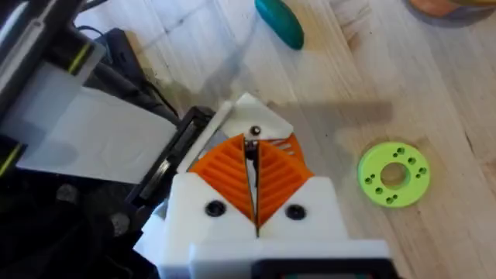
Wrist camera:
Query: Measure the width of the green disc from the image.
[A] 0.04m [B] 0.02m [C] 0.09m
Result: [C] 0.09m
